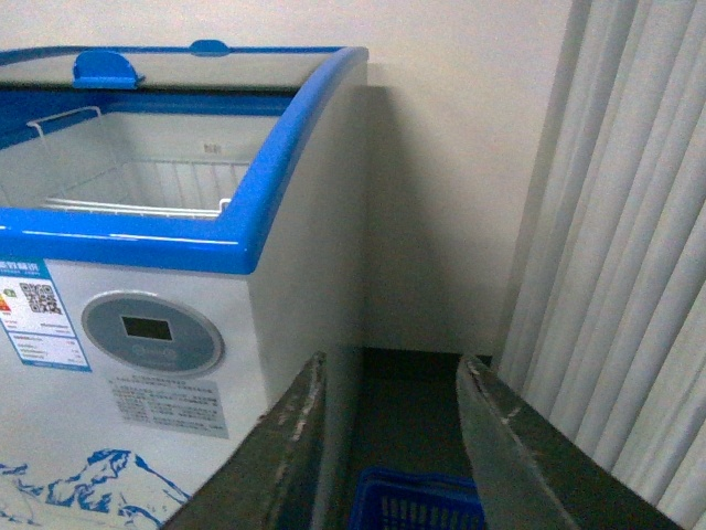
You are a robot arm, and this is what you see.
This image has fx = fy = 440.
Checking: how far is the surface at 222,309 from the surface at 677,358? about 0.400 m
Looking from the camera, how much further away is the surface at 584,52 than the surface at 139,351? about 0.227 m
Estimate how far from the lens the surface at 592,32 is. about 0.528 m
